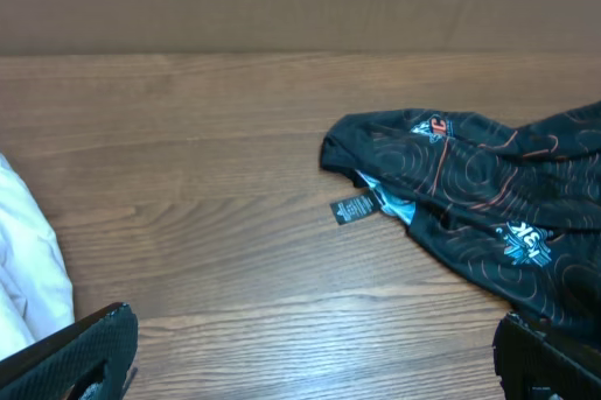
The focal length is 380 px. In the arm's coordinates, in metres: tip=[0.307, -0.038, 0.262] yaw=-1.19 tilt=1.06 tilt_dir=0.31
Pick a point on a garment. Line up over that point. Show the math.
Garment: pixel (7, 283)
Spot straight below the gripper: below the image
Offset right in the image ~ -0.225 m
Offset up in the image ~ 0.081 m
Image right, in the arm's axes = (cos(yaw), sin(yaw)) = (cos(-1.19), sin(-1.19)) = (0.372, -0.928)
Image up, in the arm's axes = (-sin(yaw), cos(yaw)) = (0.928, 0.372)
Move = offset right * image right + offset up * image up = -0.225 * (0.372, -0.928) + 0.081 * (0.928, 0.372) = (-0.009, 0.239) m
Target = tip + move = (0.307, -0.038) + (-0.009, 0.239) = (0.298, 0.201) m
Distance to move = sqrt((-0.009)**2 + 0.239**2) = 0.239 m
Lined up before moving (within 0.02 m)? 0.239 >= 0.02, so no
